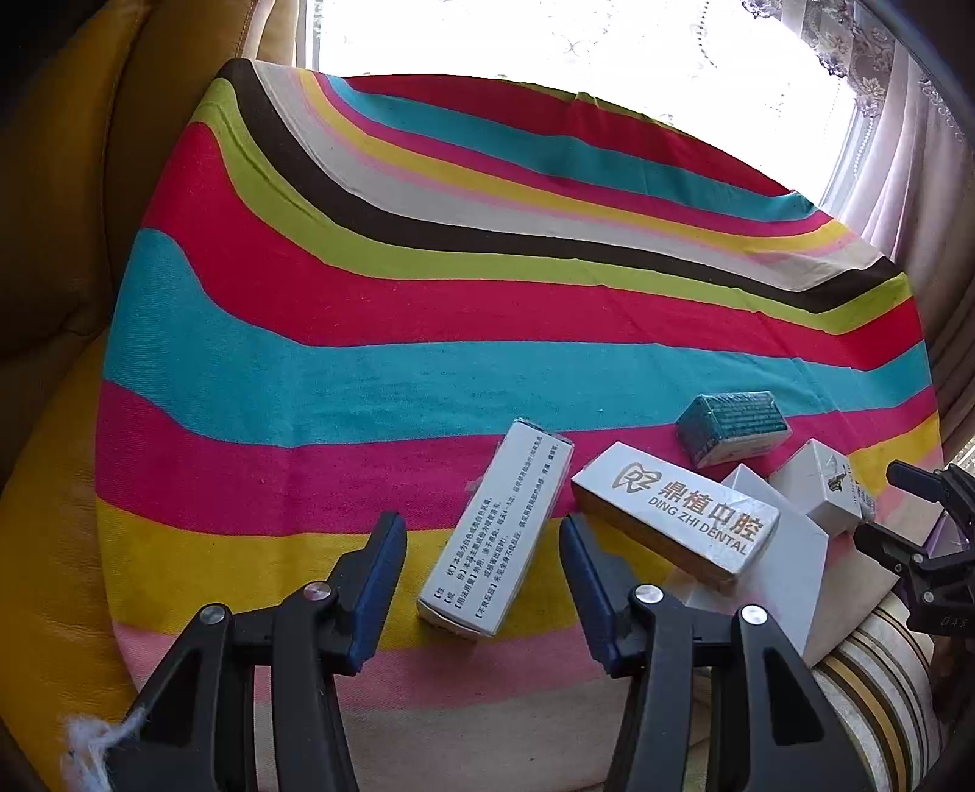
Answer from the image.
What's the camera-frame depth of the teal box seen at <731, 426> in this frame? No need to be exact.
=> 152 mm
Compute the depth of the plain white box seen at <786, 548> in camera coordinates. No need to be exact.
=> 107 mm
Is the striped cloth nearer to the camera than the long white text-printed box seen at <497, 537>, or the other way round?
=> the long white text-printed box
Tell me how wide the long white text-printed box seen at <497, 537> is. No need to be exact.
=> 23 mm
